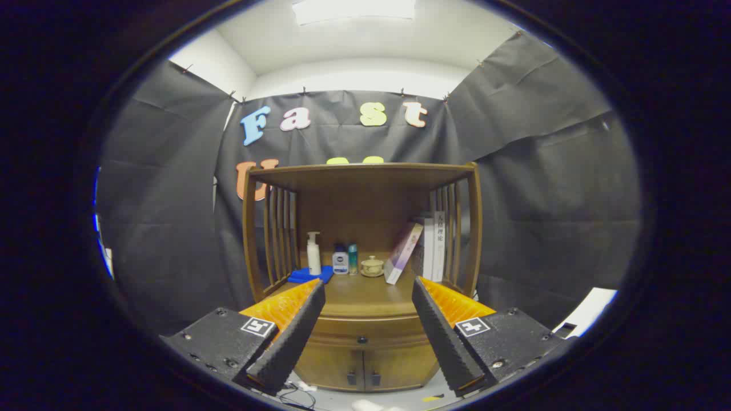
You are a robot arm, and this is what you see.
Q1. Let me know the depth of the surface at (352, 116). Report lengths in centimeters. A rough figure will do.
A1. Roughly 116 cm from the viewpoint.

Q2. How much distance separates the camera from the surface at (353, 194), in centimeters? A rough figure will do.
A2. 71 cm or so.

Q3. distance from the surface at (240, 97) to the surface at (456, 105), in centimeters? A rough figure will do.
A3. Just about 191 cm.

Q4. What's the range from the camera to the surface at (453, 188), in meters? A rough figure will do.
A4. Its depth is about 0.53 m.

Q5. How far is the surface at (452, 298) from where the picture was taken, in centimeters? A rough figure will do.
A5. Approximately 10 cm.

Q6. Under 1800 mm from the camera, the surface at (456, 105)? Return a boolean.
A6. true

